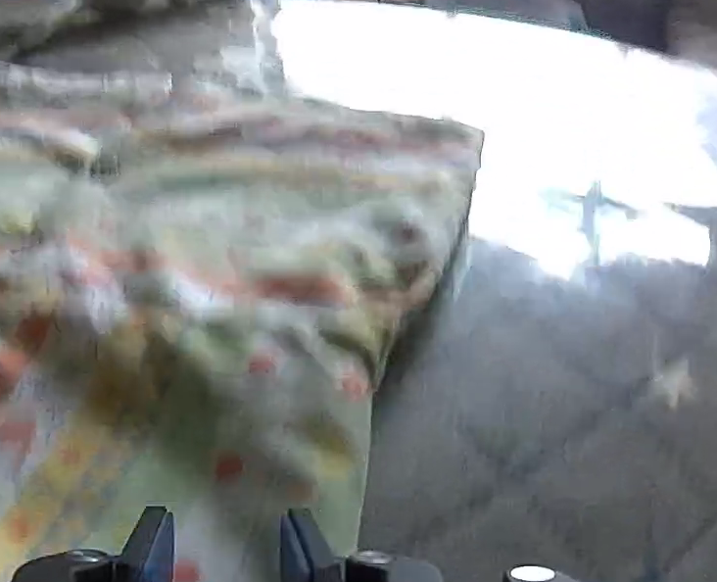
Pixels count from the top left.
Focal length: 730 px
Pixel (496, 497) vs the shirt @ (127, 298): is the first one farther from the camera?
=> no
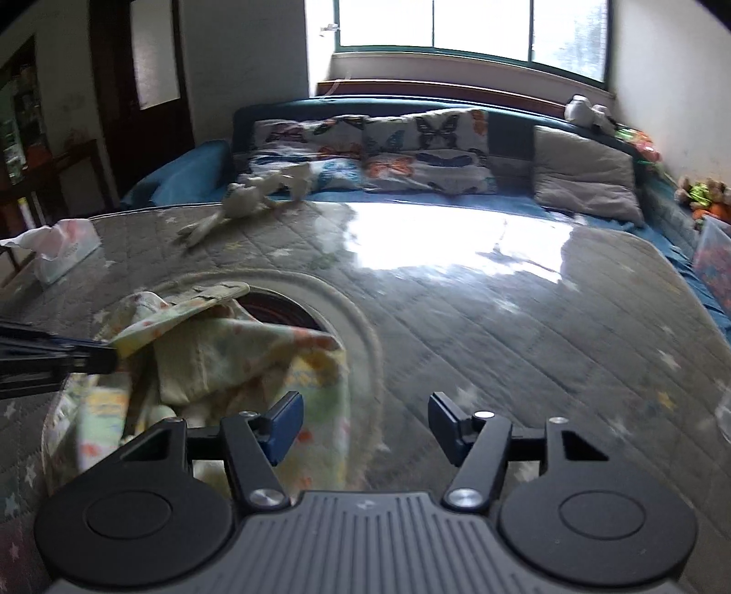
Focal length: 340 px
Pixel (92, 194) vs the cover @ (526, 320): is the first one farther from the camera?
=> yes
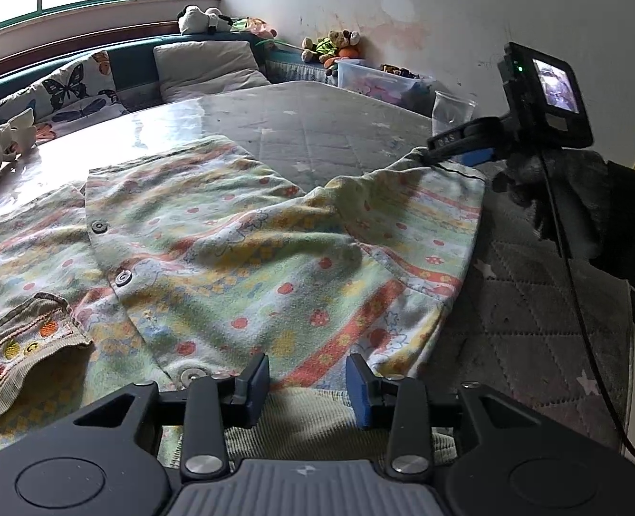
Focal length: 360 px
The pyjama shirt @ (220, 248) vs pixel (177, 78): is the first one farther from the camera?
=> no
